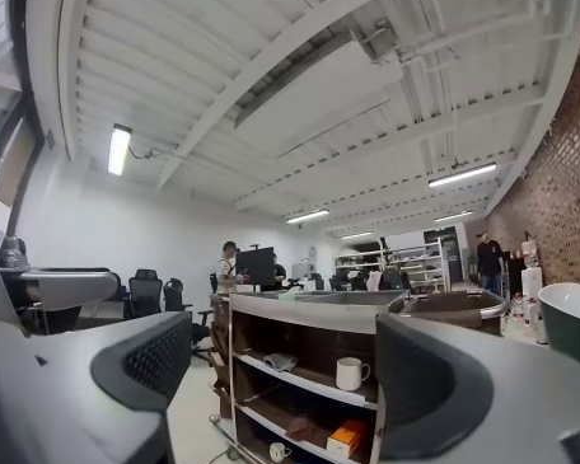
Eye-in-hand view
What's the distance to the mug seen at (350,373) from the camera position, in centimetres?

54.9 centimetres

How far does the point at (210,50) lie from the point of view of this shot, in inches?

45.3 inches

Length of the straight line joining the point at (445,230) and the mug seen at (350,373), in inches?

225.2 inches

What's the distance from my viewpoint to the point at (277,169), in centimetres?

323.7 centimetres

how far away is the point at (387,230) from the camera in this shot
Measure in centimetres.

505.3 centimetres

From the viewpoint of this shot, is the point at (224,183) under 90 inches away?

no

